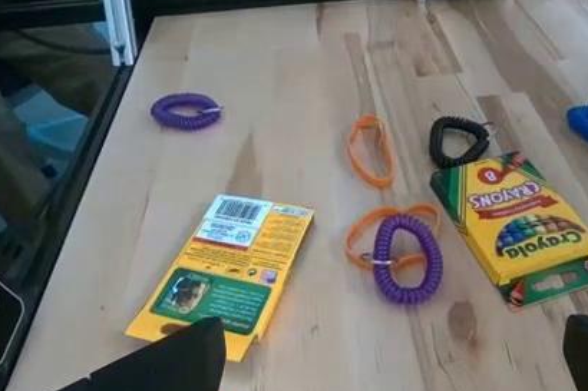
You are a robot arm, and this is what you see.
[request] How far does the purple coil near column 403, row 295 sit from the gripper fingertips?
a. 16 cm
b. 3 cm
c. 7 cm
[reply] a. 16 cm
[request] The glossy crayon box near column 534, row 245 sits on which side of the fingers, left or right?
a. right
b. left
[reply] a. right
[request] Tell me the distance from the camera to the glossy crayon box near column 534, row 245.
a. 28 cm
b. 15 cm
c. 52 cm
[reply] a. 28 cm
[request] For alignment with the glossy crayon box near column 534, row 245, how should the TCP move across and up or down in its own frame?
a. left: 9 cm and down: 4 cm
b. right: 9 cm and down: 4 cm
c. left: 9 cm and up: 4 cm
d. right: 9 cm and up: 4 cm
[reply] b. right: 9 cm and down: 4 cm
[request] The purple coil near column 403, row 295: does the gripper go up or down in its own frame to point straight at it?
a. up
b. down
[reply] b. down
